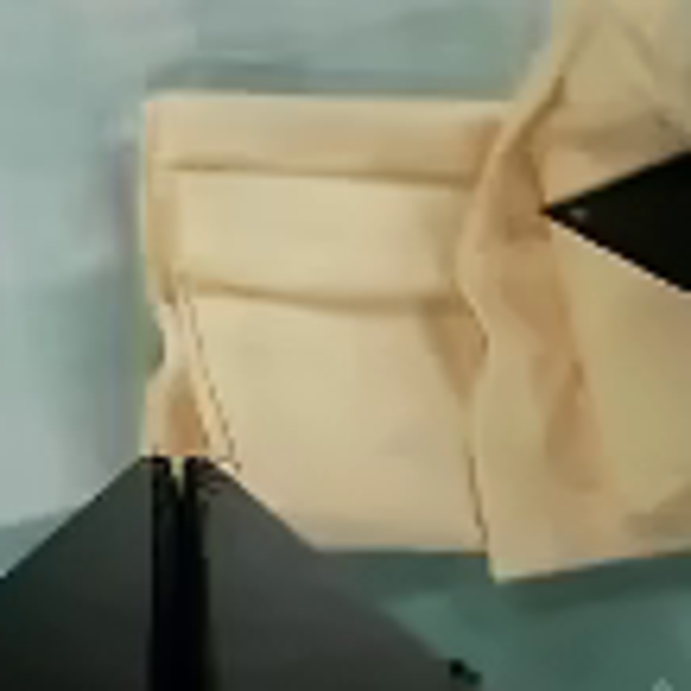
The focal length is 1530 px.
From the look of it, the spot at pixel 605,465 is 54 cm from the camera.
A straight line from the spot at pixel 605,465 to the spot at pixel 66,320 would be 19 cm long.
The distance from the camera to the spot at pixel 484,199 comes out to 54 cm.
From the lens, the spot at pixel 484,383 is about 53 cm away.
